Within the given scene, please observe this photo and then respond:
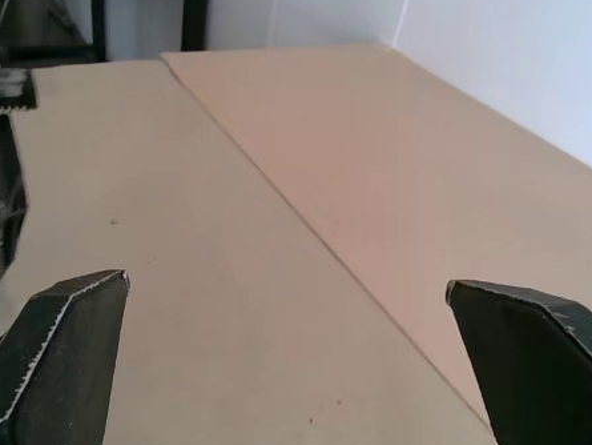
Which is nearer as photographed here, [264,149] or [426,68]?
[264,149]

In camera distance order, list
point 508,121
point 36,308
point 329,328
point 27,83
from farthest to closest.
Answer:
point 508,121 > point 329,328 > point 27,83 > point 36,308

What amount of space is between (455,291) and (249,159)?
1.389ft

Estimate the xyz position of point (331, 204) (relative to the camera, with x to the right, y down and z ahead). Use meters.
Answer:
(0.031, -0.016, 0.470)

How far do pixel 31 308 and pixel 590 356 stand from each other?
0.247ft

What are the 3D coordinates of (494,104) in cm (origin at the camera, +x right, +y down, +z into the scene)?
(25.4, -15.2, 70.5)

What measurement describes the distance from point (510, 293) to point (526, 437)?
22mm

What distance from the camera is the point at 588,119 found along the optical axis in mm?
607

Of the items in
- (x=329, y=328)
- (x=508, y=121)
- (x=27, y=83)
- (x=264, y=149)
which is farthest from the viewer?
(x=508, y=121)

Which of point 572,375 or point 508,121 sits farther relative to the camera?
point 508,121

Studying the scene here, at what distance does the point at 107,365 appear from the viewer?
0.087 meters

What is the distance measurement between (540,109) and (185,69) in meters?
0.437

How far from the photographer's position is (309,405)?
29.2 cm

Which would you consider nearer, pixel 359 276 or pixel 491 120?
pixel 359 276

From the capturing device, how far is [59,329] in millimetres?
67

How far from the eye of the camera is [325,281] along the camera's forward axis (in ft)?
1.267

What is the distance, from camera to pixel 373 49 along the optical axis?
2.910 feet

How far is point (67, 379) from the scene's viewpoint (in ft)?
0.222

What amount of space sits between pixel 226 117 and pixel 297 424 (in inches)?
14.90

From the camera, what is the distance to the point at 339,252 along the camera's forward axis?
416 mm

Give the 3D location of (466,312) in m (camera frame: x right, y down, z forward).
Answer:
(0.032, 0.017, 0.100)

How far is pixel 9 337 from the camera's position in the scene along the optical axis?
0.213 ft

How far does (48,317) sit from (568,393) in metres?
0.071
